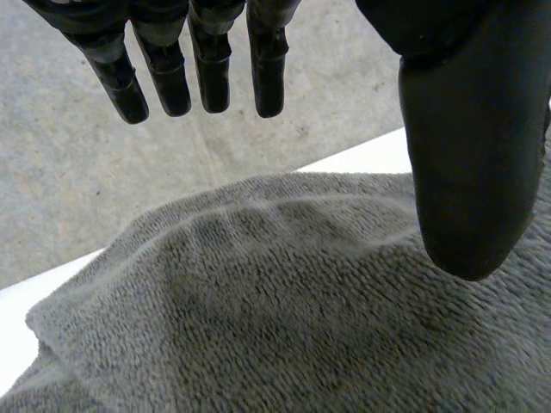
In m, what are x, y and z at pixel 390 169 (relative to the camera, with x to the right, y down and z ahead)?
(0.183, -0.065, 0.541)

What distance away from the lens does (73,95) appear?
585 mm

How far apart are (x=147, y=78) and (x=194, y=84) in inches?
3.28

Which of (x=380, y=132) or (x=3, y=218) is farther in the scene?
(x=380, y=132)

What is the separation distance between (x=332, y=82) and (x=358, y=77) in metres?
0.06

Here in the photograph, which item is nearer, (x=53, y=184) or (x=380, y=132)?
(x=53, y=184)

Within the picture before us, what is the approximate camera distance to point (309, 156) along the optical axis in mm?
736

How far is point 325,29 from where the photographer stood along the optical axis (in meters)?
0.70

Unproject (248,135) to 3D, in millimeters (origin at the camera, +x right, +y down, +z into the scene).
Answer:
(-57, -151, 689)

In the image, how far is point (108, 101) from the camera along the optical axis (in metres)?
0.60

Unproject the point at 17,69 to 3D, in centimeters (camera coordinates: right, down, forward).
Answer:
(-42.9, -23.3, 55.5)

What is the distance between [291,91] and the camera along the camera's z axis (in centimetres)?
70.0

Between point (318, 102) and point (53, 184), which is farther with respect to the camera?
point (318, 102)

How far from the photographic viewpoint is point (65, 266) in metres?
0.61

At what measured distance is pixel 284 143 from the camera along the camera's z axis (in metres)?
0.71

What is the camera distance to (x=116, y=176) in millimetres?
629

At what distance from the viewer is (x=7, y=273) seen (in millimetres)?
602

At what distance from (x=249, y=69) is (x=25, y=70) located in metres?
0.38

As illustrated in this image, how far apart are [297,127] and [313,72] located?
0.391 ft

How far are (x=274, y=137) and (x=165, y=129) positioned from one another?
0.707 ft

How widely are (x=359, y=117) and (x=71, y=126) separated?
1.883 ft
